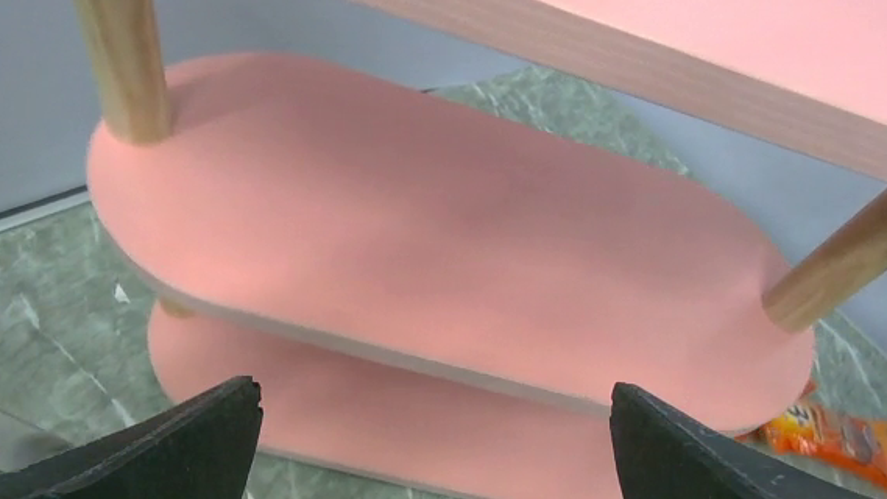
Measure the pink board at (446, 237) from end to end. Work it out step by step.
True size ~ 38.9 cm
Edges: (94, 143), (811, 335)
Size in the image = sqrt((811 - 94)**2 + (335 - 143)**2) = 742 px
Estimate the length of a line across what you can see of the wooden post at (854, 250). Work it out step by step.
True size ~ 2.9 cm
Edges: (839, 229), (875, 278)
Size in the image = sqrt((875 - 839)**2 + (278 - 229)**2) = 61 px
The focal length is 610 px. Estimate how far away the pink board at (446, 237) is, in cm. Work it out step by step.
Distance = focal length * true size / size in the image = 610 * 38.9 / 742 = 32.0 cm
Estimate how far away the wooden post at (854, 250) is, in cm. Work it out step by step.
Distance = focal length * true size / size in the image = 610 * 2.9 / 61 = 29.0 cm
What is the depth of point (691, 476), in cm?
9.8
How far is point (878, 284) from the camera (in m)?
0.668
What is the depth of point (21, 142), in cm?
44.9
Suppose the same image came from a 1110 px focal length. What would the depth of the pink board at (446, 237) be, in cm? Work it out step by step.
Distance = focal length * true size / size in the image = 1110 * 38.9 / 742 = 58.2 cm
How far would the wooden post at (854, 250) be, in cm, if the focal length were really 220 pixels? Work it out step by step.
Distance = focal length * true size / size in the image = 220 * 2.9 / 61 = 10.5 cm
